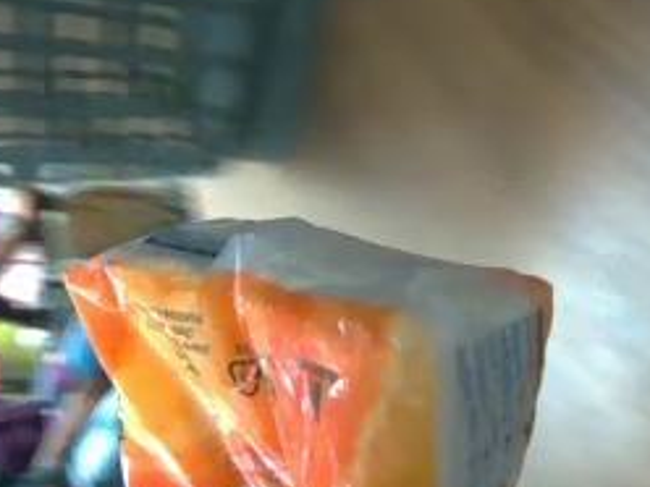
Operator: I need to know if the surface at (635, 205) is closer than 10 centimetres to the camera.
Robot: no
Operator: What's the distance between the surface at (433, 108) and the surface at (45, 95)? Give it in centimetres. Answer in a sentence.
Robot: distance from the surface at (433, 108) to the surface at (45, 95) is roughly 25.6 centimetres
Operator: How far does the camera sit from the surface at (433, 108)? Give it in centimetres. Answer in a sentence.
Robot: The range from the camera to the surface at (433, 108) is 40.4 centimetres.
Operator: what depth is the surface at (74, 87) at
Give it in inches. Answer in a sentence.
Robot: From the viewpoint of this photo, the surface at (74, 87) is 21.0 inches away.
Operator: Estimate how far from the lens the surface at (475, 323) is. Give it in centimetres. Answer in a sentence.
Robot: The range from the camera to the surface at (475, 323) is 8.3 centimetres.
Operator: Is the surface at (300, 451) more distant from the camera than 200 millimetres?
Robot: no
